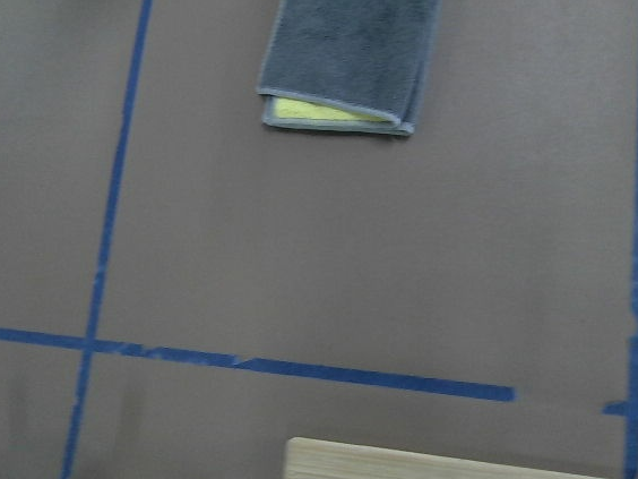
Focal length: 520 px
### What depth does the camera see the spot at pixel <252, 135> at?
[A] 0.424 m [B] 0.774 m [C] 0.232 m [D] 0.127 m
A

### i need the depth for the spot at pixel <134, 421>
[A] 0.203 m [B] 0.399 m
B

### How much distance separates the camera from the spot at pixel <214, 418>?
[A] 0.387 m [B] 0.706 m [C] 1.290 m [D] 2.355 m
A

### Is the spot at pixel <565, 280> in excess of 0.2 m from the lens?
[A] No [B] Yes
B

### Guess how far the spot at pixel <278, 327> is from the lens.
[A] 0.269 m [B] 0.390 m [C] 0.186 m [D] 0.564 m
B

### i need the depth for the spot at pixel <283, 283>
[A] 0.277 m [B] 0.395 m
B

